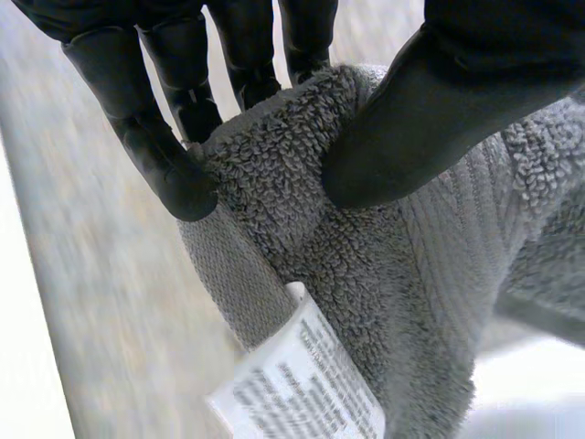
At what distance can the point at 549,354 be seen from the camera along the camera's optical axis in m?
0.580

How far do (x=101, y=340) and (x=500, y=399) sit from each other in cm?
60.2

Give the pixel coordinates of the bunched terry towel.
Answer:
(366,265)

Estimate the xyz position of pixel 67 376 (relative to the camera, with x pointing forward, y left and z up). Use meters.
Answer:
(0.551, 0.350, -0.238)

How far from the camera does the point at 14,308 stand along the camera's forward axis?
20.89 inches

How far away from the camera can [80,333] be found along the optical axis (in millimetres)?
557

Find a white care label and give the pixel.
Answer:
(302, 389)

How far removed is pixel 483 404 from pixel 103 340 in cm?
57.5

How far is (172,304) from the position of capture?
57.2cm

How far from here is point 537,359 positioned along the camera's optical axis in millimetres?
574

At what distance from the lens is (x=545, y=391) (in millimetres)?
503

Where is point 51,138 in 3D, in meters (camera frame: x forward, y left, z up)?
(0.572, 0.389, 0.135)

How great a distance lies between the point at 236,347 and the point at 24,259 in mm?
355

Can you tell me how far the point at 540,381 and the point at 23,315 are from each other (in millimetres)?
774

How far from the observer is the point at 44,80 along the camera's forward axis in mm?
576

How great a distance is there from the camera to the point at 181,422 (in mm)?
562
